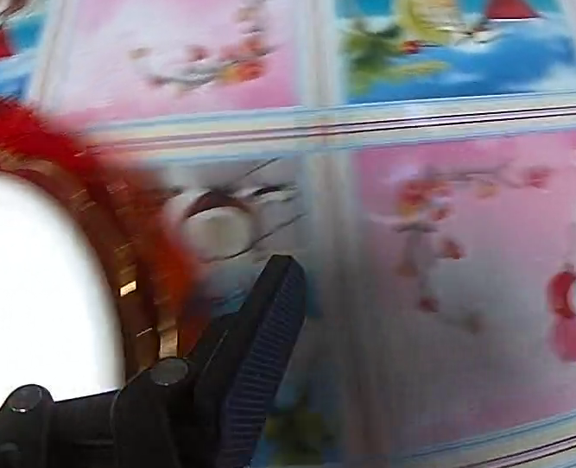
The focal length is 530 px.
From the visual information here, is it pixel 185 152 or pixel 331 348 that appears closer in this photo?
pixel 331 348

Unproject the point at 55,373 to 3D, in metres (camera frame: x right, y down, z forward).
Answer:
(-0.082, 0.050, 0.166)

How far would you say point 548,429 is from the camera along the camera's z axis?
18.2 cm

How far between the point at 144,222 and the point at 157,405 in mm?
153

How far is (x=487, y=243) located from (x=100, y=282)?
0.494 feet

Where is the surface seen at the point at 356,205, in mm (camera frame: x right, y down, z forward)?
(28, -12, 220)

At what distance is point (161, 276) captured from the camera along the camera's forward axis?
0.712ft

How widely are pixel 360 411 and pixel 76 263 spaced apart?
113mm

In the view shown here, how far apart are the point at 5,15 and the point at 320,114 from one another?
205 millimetres

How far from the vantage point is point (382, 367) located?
199 millimetres

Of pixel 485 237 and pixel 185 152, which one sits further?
pixel 185 152

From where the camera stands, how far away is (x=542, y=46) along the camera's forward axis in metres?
0.24

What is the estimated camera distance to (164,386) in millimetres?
85

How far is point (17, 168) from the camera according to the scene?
0.20 m

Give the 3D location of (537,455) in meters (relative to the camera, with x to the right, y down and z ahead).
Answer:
(0.089, 0.091, 0.179)

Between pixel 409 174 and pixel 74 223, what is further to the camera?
pixel 409 174

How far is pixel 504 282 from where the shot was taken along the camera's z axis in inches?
8.03

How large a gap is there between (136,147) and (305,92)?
0.08 meters

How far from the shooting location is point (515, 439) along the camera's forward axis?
7.21 inches

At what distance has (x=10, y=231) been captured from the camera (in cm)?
17.5

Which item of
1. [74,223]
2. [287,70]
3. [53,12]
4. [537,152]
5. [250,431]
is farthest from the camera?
[53,12]

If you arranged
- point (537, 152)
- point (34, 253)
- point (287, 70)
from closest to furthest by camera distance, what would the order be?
point (34, 253) < point (537, 152) < point (287, 70)

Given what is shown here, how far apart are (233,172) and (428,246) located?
0.09 metres
